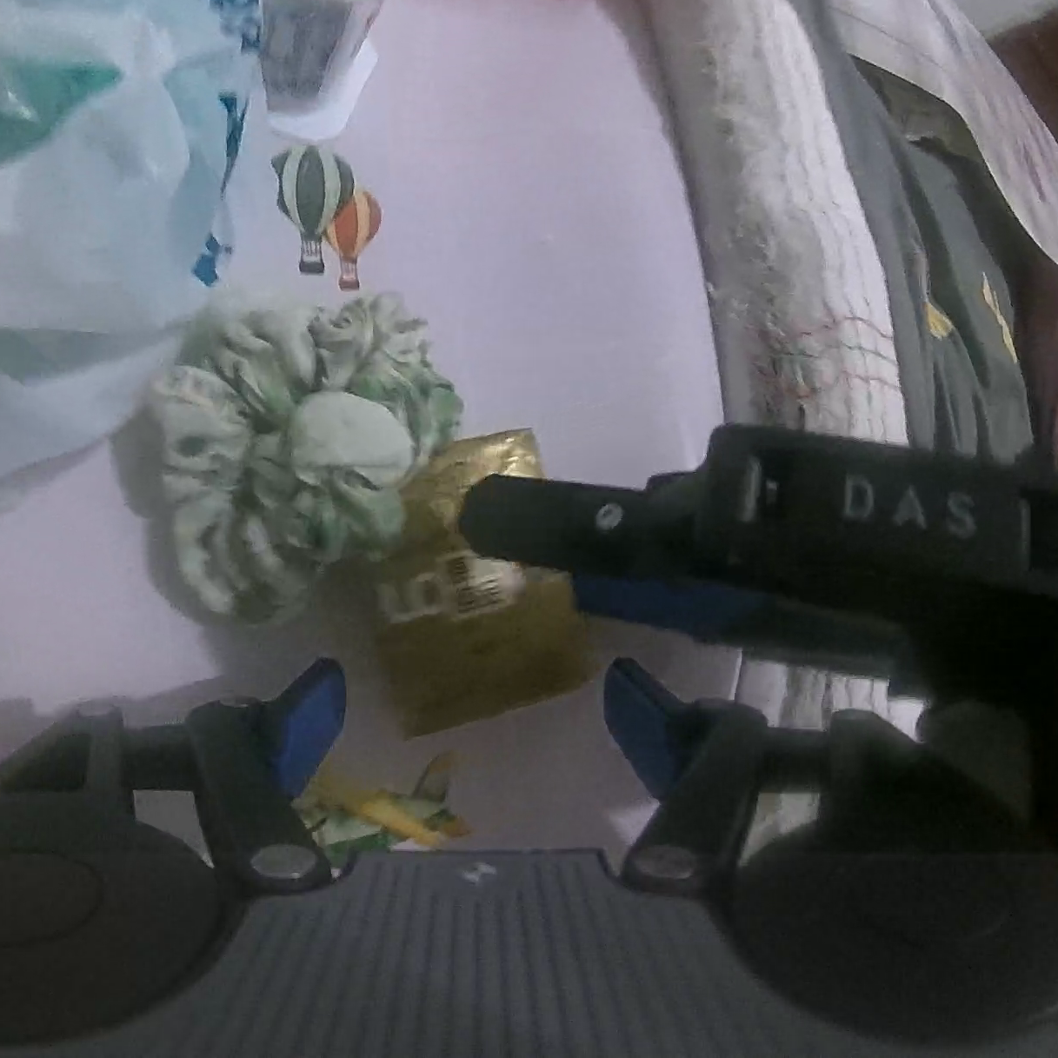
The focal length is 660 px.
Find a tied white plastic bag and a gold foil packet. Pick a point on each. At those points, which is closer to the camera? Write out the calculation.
Tied white plastic bag: pixel (3, 212), depth ≈ 7.8 cm
Gold foil packet: pixel (477, 635), depth ≈ 16.5 cm
Compare the depths: 7.8 < 16.5
Answer: tied white plastic bag
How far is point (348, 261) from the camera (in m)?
0.19
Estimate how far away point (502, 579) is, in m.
0.17
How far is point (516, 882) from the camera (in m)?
0.06
